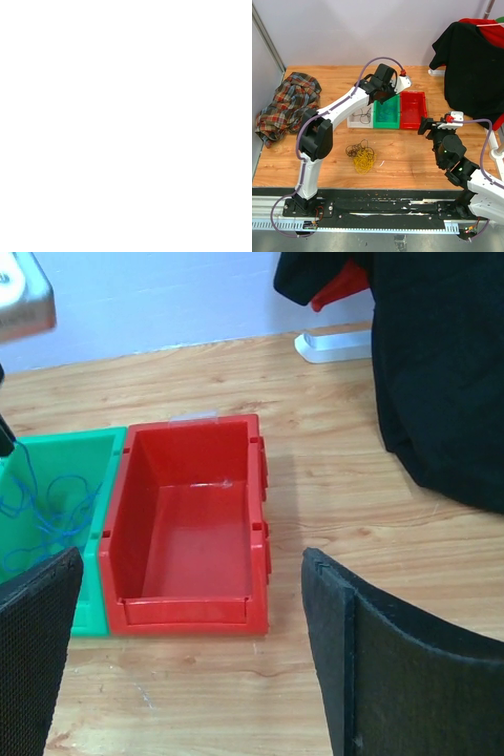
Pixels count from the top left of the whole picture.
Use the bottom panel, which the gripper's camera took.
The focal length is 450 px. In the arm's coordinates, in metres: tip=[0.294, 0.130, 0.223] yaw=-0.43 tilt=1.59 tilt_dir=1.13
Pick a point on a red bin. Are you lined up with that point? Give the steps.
Red bin: at (189, 516)
Spot straight below the gripper: (261, 733)
Error right in the image: about -0.054 m
Error up in the image: about 0.194 m
Image right, in the arm's axes = (cos(yaw), sin(yaw)) = (cos(-0.43), sin(-0.43)) = (0.909, -0.417)
Image up, in the arm's axes = (-sin(yaw), cos(yaw)) = (0.417, 0.909)
Move = error right * image right + error up * image up = -0.054 * (0.909, -0.417) + 0.194 * (0.417, 0.909) = (0.032, 0.199) m
New position = tip + move = (0.294, 0.130) + (0.032, 0.199) = (0.326, 0.329) m
Distance to move = sqrt(0.032^2 + 0.199^2) = 0.202 m
Lined up (within 0.02 m)? 0.202 >= 0.02, so no
